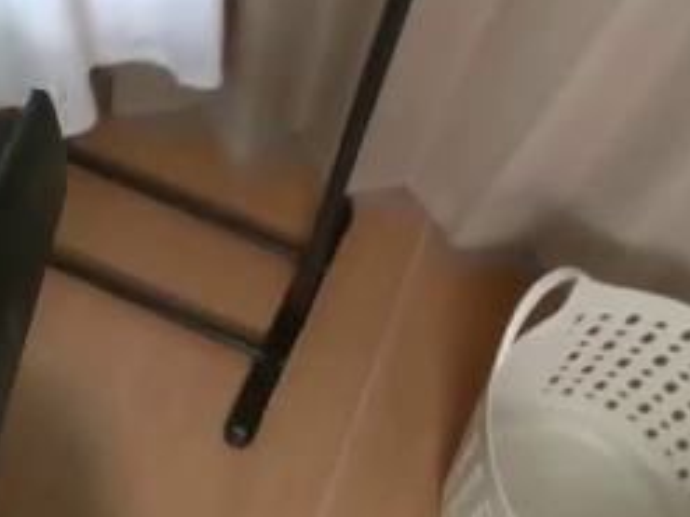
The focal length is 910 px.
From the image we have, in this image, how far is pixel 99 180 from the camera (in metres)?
1.293

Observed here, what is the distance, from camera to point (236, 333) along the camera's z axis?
3.967 ft

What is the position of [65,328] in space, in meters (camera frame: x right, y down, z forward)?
(-0.368, 0.090, 1.182)

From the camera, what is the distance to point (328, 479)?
1.166 metres

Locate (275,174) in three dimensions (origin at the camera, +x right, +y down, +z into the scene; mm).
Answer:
(-109, -130, 1371)

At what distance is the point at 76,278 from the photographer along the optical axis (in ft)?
3.975

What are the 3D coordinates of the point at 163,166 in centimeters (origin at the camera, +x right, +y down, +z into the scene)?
(-27.3, -13.9, 133.2)

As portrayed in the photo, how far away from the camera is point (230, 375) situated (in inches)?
47.16

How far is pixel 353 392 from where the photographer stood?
122.3 cm

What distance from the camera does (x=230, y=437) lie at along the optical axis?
1.154m

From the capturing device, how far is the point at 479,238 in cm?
135.7

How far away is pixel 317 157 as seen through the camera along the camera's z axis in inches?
54.34

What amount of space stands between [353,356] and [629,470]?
40.1 cm
